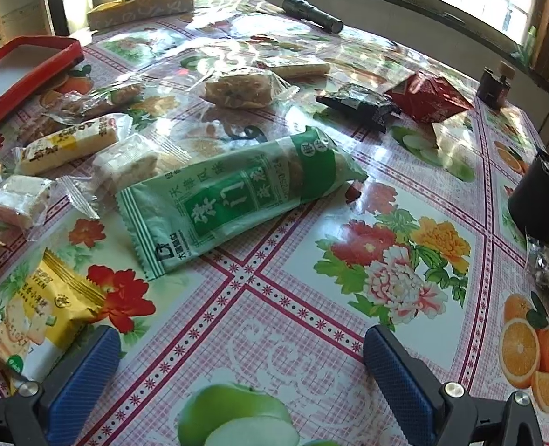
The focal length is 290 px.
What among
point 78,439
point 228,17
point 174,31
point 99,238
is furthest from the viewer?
point 228,17

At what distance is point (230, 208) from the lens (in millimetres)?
134

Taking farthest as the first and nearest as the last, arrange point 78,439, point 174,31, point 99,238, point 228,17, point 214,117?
point 228,17 → point 174,31 → point 214,117 → point 99,238 → point 78,439

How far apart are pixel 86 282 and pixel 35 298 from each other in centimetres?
2.7

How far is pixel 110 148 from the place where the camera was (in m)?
0.147

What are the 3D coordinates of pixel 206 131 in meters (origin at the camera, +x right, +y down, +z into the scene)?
(-0.047, -0.066, 0.195)

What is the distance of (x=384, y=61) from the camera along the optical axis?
0.374 meters

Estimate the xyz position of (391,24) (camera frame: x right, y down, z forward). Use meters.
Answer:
(0.495, -0.807, 0.889)

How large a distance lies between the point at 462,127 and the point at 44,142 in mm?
403

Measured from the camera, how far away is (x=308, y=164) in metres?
0.147

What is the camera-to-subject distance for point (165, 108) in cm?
21.4

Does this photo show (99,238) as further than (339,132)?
No

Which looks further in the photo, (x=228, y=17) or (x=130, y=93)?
(x=228, y=17)

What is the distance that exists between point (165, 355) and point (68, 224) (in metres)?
0.098

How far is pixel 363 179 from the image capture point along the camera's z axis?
0.167 metres

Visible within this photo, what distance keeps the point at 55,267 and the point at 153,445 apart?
0.308 ft

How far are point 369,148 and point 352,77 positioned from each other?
0.152m

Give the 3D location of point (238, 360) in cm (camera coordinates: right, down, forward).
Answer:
(-1.3, 5.3, 10.2)

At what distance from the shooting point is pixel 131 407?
8.3cm

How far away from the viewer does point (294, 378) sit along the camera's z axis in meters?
0.099

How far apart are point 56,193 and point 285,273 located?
0.154 m

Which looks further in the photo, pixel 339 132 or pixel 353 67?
pixel 353 67

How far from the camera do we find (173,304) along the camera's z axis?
114 mm
